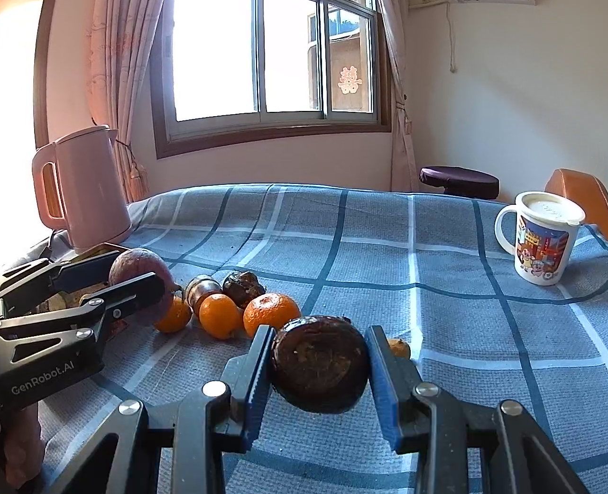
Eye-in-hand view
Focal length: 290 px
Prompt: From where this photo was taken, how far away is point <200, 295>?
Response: 0.26 m

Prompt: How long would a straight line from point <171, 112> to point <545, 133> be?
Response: 2.47 m

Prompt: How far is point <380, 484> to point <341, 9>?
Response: 2.41 m

